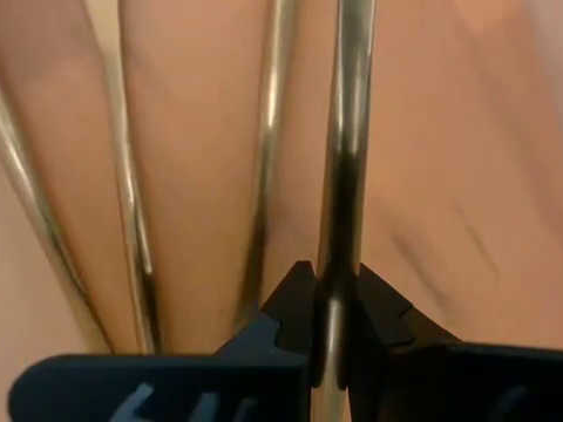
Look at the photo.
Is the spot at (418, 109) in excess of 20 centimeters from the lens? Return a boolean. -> false
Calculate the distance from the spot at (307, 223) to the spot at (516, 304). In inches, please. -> 3.0 inches
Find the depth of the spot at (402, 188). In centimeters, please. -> 12.4 centimeters
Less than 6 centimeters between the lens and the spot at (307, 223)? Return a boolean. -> false
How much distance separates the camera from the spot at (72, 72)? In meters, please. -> 0.118 meters
